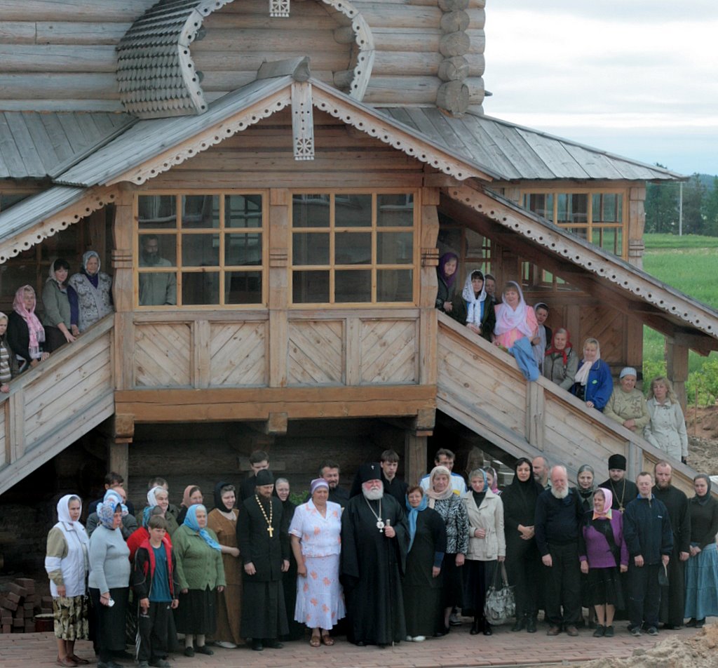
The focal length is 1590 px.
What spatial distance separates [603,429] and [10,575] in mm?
6778

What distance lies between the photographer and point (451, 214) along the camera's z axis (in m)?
18.1

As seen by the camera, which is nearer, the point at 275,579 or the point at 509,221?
the point at 275,579

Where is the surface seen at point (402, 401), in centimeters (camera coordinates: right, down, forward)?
(46, 71, 1675)

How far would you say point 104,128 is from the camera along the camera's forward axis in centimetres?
1784

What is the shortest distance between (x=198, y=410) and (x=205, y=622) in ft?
10.2

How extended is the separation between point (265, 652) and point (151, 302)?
13.4 ft

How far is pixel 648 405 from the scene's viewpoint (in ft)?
56.6

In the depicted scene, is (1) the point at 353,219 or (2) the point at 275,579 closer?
(2) the point at 275,579

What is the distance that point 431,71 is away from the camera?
19.2m

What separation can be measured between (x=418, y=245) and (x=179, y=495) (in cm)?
453

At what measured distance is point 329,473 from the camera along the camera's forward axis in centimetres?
1445

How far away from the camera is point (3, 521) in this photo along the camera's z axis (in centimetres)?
1847

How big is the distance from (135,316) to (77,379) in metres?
0.86

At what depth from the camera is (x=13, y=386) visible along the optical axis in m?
15.4

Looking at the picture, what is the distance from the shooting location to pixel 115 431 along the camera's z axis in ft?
52.9

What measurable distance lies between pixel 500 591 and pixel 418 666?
4.86 feet

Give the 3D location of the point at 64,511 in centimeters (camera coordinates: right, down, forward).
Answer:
(-246, 149, 1330)

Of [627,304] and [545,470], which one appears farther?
[627,304]

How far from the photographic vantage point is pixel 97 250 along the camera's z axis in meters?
17.4

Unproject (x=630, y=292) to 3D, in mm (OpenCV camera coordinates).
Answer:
(2921, -442, 17141)
